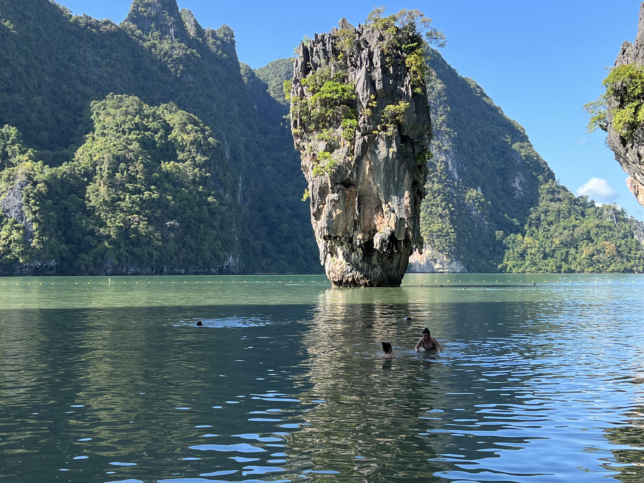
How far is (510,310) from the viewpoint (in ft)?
150

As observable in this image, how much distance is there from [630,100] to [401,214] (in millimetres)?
20671

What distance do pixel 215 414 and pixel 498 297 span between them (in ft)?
165

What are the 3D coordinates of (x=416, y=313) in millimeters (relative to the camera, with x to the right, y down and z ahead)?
(4922, 3750, 42159)

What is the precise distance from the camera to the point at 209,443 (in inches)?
488

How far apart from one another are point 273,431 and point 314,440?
105 cm

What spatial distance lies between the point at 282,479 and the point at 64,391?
28.0 feet

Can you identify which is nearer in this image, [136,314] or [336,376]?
[336,376]

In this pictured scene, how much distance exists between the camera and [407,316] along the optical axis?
127 feet

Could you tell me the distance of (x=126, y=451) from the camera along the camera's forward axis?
1178 centimetres

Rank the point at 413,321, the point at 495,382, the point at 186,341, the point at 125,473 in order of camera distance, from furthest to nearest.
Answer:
the point at 413,321 > the point at 186,341 > the point at 495,382 > the point at 125,473

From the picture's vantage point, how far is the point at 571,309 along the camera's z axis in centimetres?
4665

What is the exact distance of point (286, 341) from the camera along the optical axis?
27659mm

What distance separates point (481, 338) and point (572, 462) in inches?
709

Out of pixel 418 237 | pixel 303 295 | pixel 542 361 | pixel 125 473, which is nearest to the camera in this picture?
pixel 125 473

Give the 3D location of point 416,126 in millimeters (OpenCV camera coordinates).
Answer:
(8482, -10302, 73049)

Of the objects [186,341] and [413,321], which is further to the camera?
[413,321]

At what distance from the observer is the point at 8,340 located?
91.2 feet

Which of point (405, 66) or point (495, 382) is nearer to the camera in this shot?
point (495, 382)

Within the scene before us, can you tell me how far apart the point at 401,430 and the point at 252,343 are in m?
14.4

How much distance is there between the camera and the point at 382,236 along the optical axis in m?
73.0

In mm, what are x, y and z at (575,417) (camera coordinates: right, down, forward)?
(4489, 3130, 14401)

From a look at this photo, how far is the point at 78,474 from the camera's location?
10486 mm
